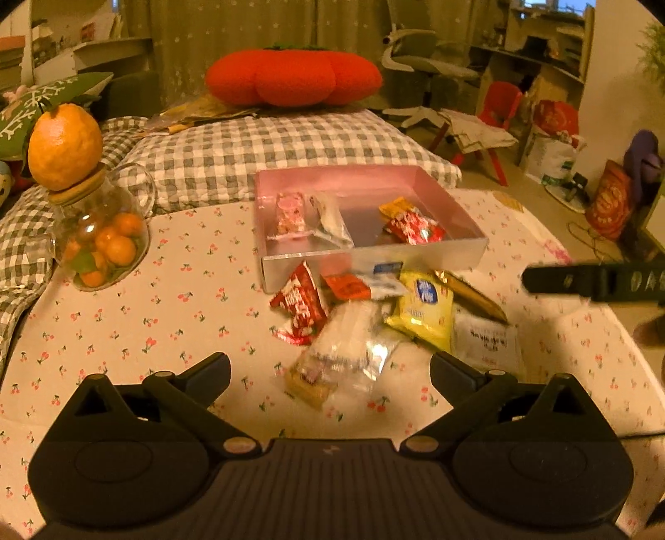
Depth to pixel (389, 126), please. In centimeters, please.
About 53.8 cm.
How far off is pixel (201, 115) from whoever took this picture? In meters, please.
0.502 m or so.
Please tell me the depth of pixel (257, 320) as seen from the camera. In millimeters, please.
Estimated at 287 mm.
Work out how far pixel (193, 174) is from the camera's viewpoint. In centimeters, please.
39.9 cm or so.
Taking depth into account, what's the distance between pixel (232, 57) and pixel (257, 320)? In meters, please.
I get 0.534 m.
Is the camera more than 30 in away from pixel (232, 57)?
No
